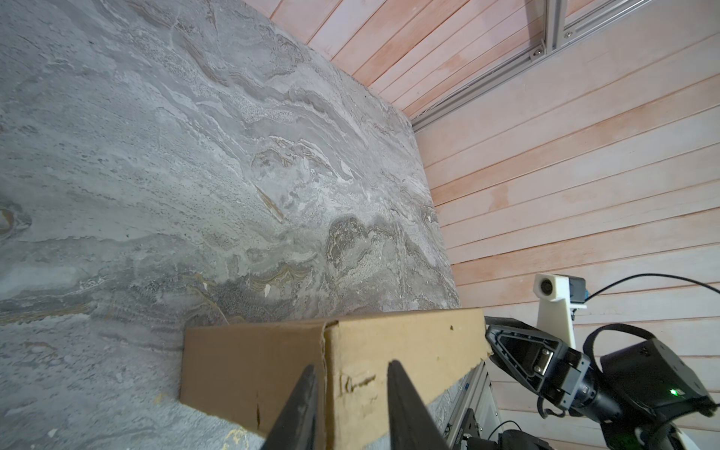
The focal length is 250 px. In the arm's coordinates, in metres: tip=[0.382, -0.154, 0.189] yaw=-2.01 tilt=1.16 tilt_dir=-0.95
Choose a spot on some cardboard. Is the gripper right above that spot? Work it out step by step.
Cardboard: pixel (243, 361)
Going straight down, the gripper lands at: (252, 376)
Offset right in the image ≈ 0.002 m
Offset up in the image ≈ 0.008 m
Image right, in the arm's axes = (cos(yaw), sin(yaw)) = (cos(-2.01), sin(-2.01)) = (-0.425, -0.905)
Image up, in the arm's axes = (-sin(yaw), cos(yaw)) = (0.905, -0.425)
Move = offset right × image right + offset up × image up = 0.002 × (-0.425, -0.905) + 0.008 × (0.905, -0.425) = (0.006, -0.005) m
Target = tip + move = (0.382, -0.154) + (0.006, -0.005) = (0.388, -0.159) m
Distance to move = √(0.006² + (-0.005)²) = 0.008 m
Lined up (within 0.02 m)? 0.008 < 0.02, so yes
